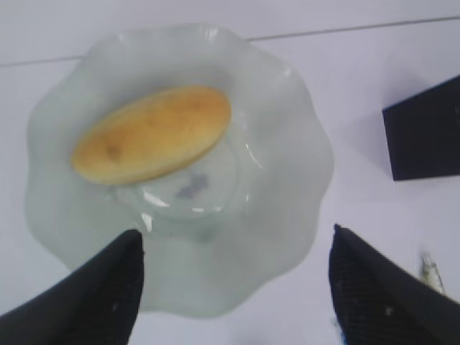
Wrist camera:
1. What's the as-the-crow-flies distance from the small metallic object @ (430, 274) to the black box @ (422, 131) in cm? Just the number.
13.1
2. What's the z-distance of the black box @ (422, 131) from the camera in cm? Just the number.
28.3
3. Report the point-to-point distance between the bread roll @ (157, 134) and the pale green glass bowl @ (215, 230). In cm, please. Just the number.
10.4
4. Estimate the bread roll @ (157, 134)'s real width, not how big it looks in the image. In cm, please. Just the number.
5.4
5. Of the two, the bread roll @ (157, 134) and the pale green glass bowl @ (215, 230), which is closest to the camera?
bread roll
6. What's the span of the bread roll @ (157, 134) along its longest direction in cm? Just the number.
11.5
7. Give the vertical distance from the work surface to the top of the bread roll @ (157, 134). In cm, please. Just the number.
6.7
